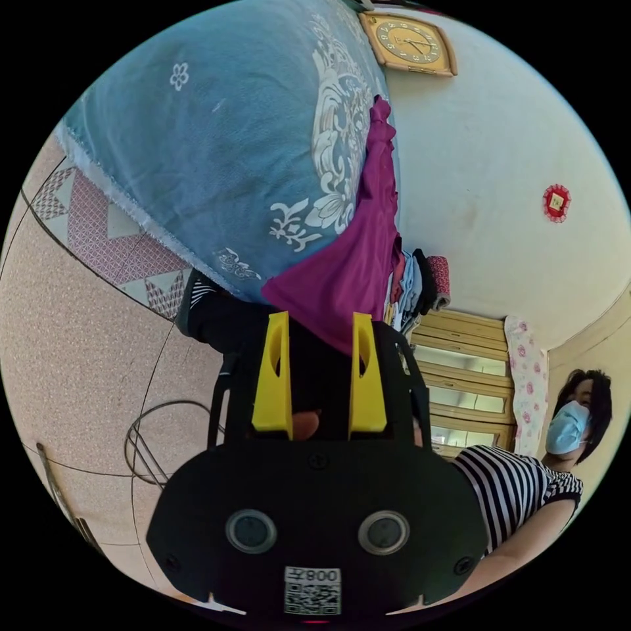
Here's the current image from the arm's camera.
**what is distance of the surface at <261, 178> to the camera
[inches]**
4.5

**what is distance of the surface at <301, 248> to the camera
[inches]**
7.4

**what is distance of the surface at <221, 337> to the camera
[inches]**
17.2

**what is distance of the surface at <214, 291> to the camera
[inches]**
22.2

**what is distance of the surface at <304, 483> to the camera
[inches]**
1.6

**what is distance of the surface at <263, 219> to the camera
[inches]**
6.1

